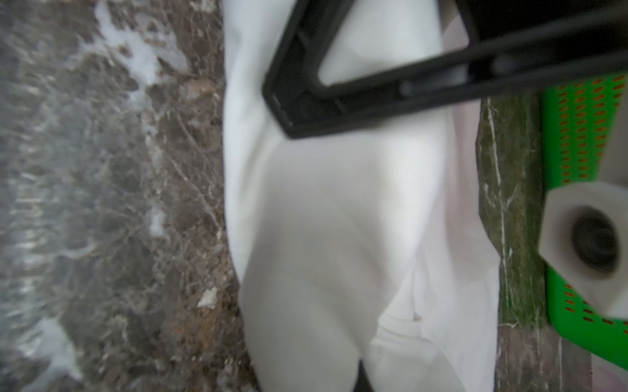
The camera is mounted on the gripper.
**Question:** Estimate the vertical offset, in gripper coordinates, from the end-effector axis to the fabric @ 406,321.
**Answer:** down by 3.3 cm

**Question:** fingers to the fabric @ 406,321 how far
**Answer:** approx 6.8 cm

